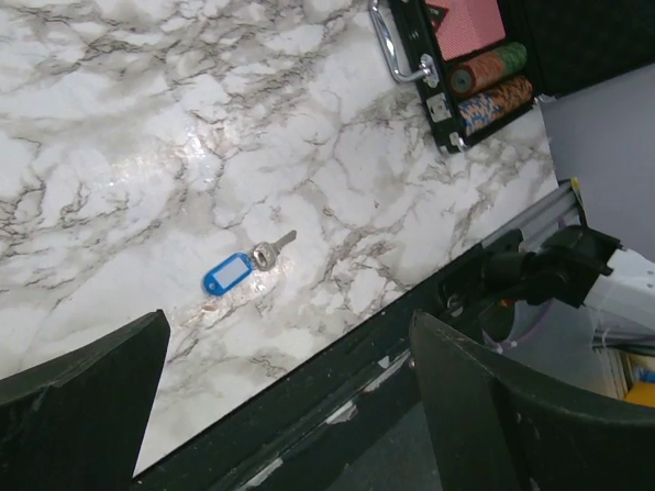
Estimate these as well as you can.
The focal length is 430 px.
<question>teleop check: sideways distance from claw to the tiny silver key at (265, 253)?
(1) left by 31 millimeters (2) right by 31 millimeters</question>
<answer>1</answer>
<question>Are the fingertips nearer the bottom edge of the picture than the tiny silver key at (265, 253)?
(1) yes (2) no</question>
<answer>1</answer>
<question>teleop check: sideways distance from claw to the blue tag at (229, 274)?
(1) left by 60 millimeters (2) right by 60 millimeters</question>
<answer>1</answer>
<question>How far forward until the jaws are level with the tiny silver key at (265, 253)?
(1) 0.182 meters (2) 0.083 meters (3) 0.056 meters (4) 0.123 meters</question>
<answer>1</answer>
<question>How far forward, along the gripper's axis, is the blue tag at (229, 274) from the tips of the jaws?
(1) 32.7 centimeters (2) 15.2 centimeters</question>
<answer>2</answer>
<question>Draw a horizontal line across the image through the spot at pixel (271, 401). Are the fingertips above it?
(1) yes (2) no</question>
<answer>1</answer>
